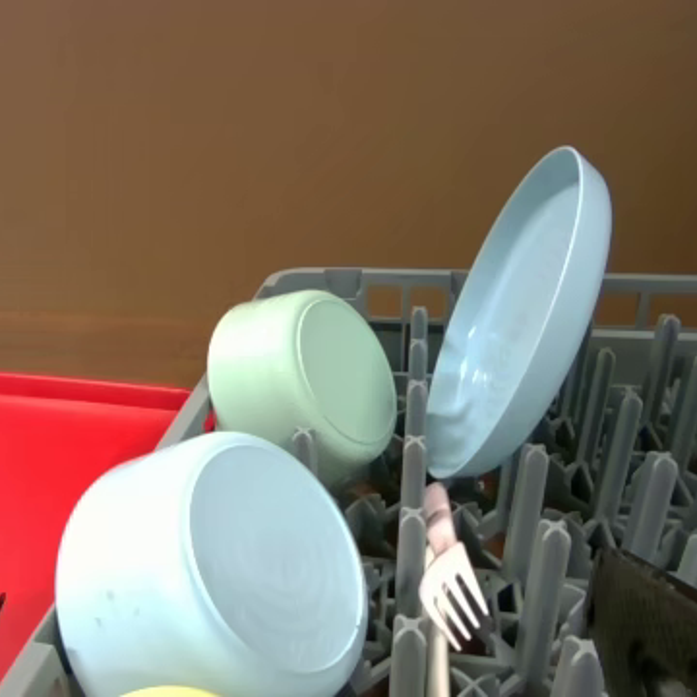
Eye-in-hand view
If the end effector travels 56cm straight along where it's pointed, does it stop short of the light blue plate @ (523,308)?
No.

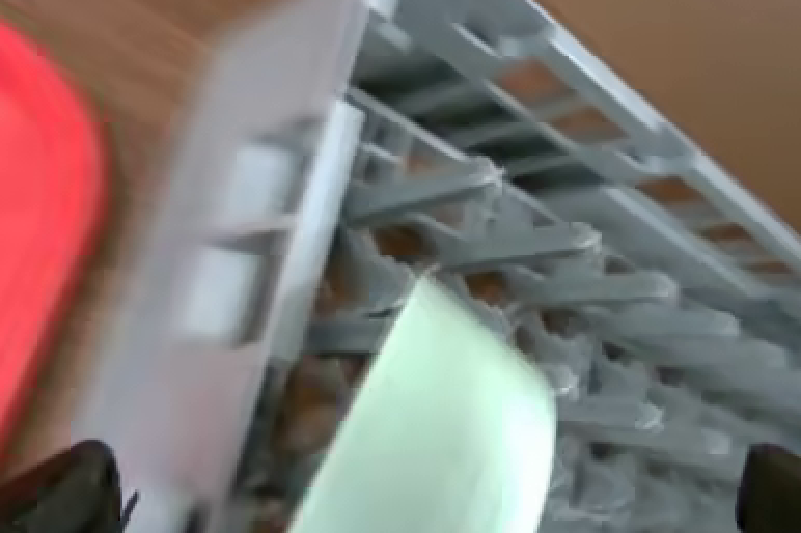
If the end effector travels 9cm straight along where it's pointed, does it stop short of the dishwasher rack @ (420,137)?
Yes.

